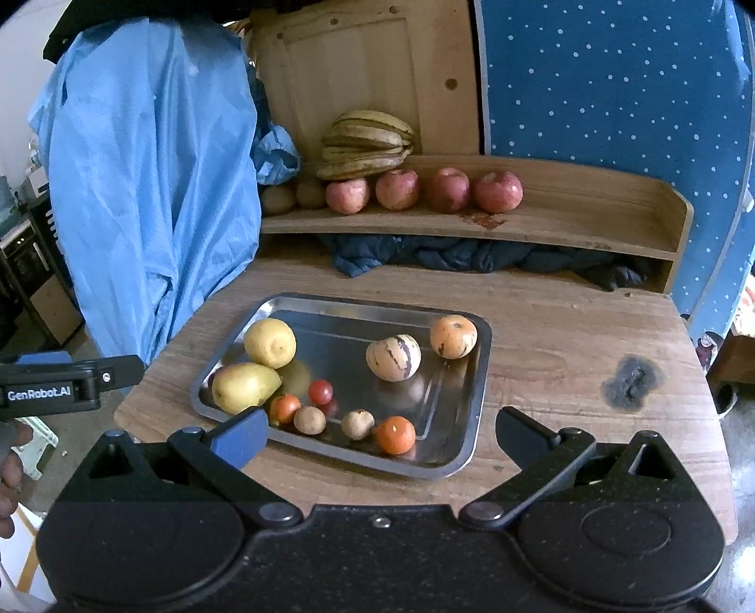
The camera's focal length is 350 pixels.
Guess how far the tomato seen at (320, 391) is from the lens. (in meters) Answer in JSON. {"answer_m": 0.342}
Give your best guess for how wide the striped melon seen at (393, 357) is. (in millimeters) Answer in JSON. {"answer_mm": 53}
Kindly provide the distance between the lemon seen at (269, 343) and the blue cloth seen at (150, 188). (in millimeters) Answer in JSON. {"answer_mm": 280}
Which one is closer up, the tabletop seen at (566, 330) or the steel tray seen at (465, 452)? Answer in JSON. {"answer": "steel tray"}
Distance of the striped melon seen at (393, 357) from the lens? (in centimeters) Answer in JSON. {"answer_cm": 33.1}
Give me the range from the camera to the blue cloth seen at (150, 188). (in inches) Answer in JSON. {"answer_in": 14.8}
